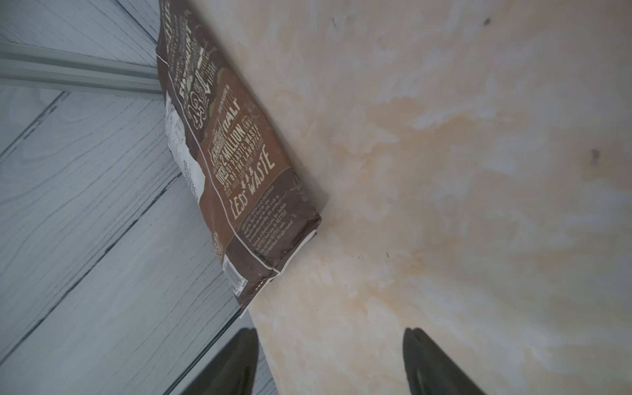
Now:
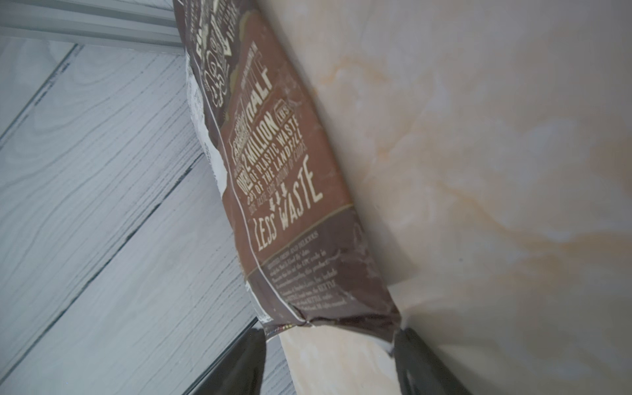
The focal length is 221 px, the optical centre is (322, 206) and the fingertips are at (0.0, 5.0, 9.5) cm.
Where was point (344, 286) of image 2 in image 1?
[290, 211]
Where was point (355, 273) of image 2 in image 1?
[296, 200]
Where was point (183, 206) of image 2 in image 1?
[159, 221]
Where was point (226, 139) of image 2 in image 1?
[206, 149]
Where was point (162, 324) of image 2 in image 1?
[139, 329]
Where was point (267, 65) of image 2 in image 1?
[236, 96]
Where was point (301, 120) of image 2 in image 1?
[259, 126]
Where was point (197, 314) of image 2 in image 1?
[174, 318]
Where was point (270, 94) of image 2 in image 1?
[239, 113]
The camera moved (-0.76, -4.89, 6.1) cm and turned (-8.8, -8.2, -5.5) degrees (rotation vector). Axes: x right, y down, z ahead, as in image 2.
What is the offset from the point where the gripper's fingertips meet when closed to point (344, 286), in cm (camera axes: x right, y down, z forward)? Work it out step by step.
Match in image 1: (290, 211)
Lens distortion: small
With the camera's turn undone = (290, 211) rotated by (8.8, 8.2, 5.5) degrees = (323, 175)
Disparity in y = 175 - 286 = -111 px
Pixels from centre = 175 - 206 = -31 px
Depth = (focal length * move down - pixels from centre * move ahead) / disparity = (221 * (-4.89) - (-31) * 6.1) / (-111) = (-1080.69 - (-189.1)) / (-111) = -891.59 / (-111) = 8.0 cm
Right of the camera ~ 0.8 cm
Down from the camera ~ 2.7 cm
From the fingertips = (right, down, depth) - fingertips = (0.8, 2.7, 8.0) - (0.0, 5.0, 9.5) = (0.8, -2.3, -1.5) cm
Is that point where the fingertips would close? no
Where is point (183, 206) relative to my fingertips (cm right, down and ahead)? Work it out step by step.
Match in image 1: (159, 221)
Lens distortion: small
With the camera's turn undone = (159, 221) rotated by (8.8, 8.2, 5.5) degrees = (204, 174)
Disparity in y = 174 - 206 = -32 px
Pixels from centre = 174 - 206 = -32 px
Depth = (focal length * move down - pixels from centre * move ahead) / disparity = (221 * (-4.89) - (-32) * 6.1) / (-32) = (-1080.69 - (-195.2)) / (-32) = -885.49 / (-32) = 27.7 cm
Right of the camera = (x - centre x) * depth / focal length = (183 - 322) * 27.7 / 221 = -17.4 cm
Down from the camera = (y - centre y) * depth / focal length = (206 - 206) * 27.7 / 221 = 0.0 cm
From the fingertips = (right, down, depth) - fingertips = (-17.4, 0.0, 27.7) - (0.0, 5.0, 9.5) = (-17.4, -5.0, 18.2) cm
Is that point where the fingertips would close? no
